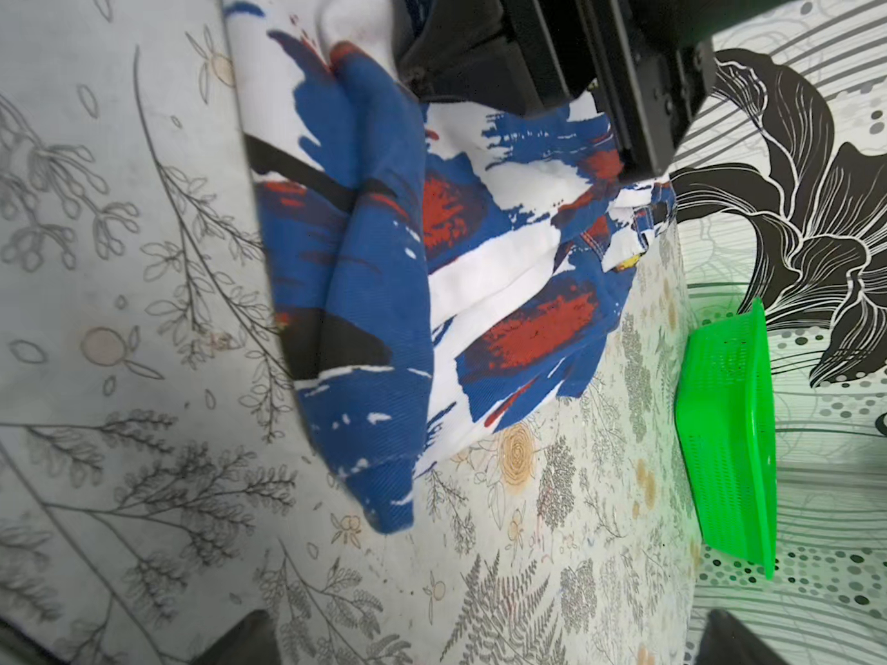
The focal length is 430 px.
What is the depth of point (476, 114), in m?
0.217
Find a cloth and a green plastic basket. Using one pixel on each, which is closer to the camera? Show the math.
Cloth: at (457, 232), depth ≈ 19.5 cm
Green plastic basket: at (723, 401), depth ≈ 55.3 cm
Comparison: 19.5 < 55.3
Closer: cloth
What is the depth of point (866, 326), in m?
0.654
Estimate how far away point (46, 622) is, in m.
0.103
